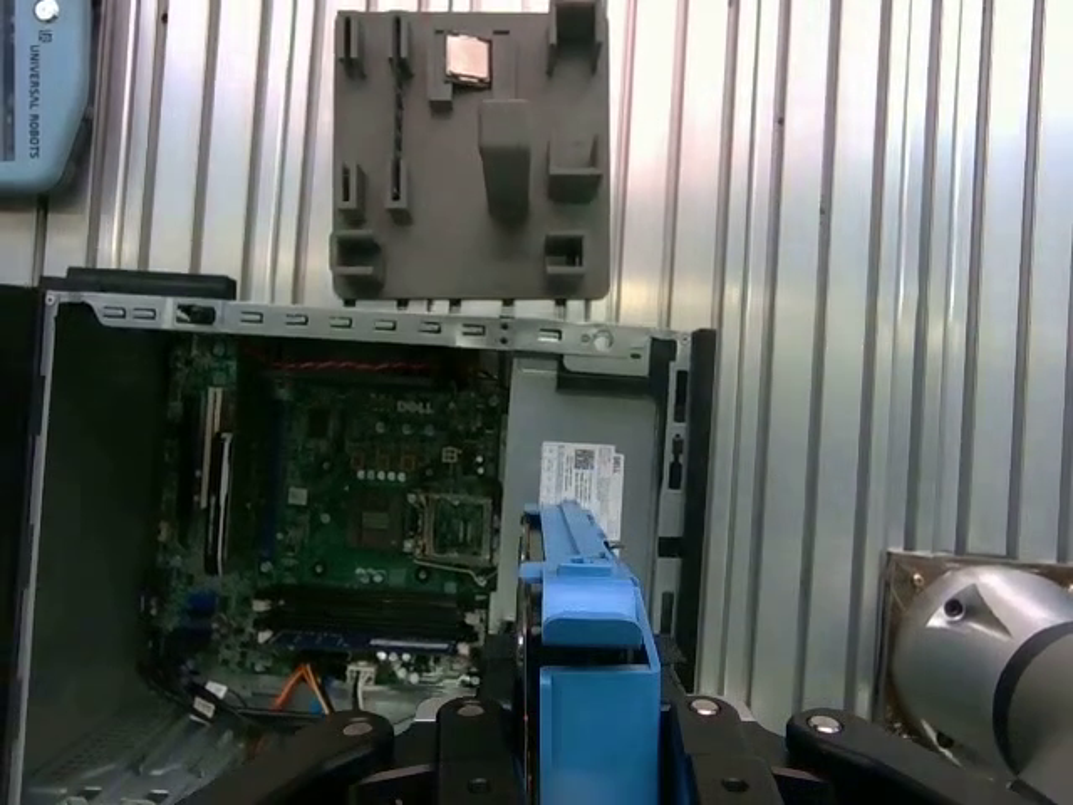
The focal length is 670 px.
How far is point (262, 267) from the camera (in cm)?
50.4
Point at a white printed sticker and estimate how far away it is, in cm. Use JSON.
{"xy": [582, 473], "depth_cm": 34.4}
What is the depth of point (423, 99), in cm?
49.9
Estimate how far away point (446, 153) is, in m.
0.50
